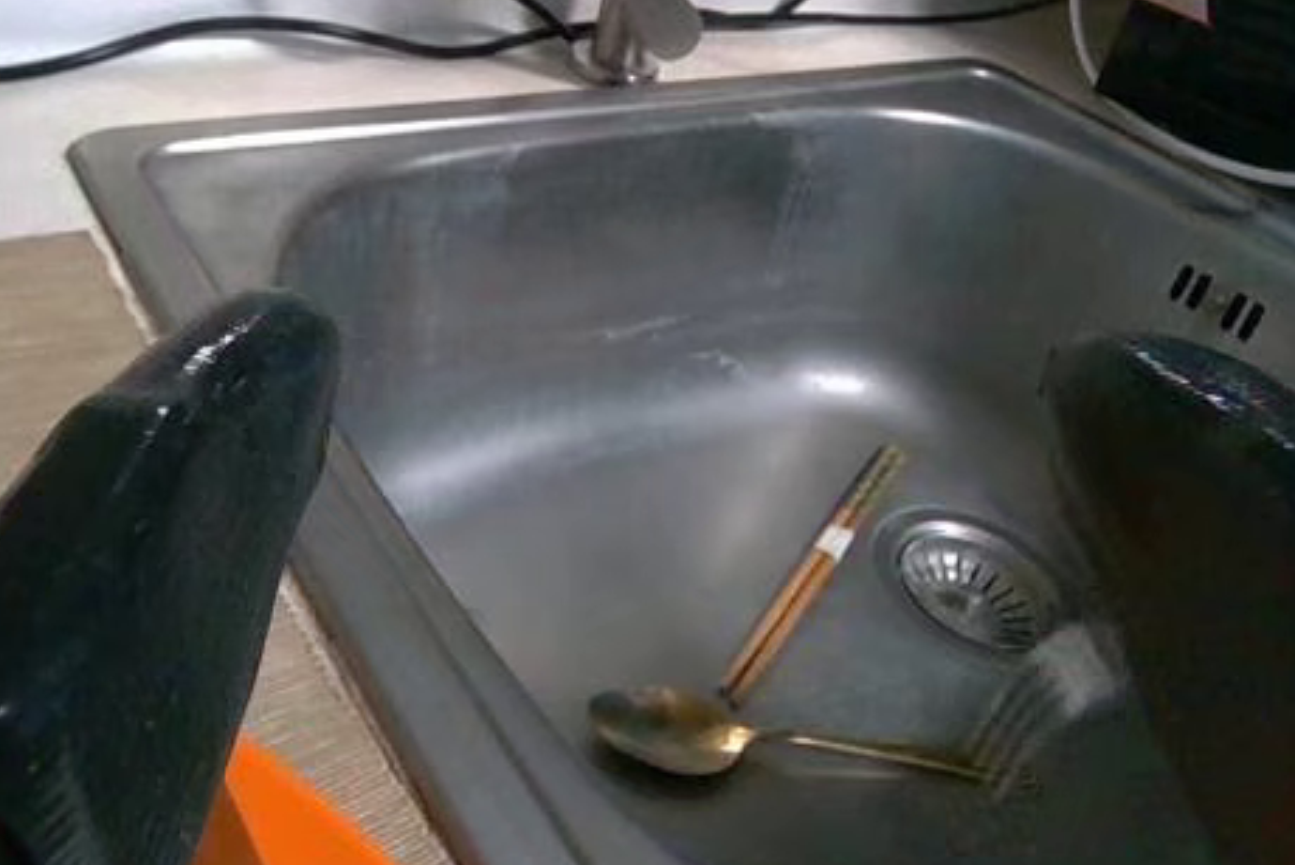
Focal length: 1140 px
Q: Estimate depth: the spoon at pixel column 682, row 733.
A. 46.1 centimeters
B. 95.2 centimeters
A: A
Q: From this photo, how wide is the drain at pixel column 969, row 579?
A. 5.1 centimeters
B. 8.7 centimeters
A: B
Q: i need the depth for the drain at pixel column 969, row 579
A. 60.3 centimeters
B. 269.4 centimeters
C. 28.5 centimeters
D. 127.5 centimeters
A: A
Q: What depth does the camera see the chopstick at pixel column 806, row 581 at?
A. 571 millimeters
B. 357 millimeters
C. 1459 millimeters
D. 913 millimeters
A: A
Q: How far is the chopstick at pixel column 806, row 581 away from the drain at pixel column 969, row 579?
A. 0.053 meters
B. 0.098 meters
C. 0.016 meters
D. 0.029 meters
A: B
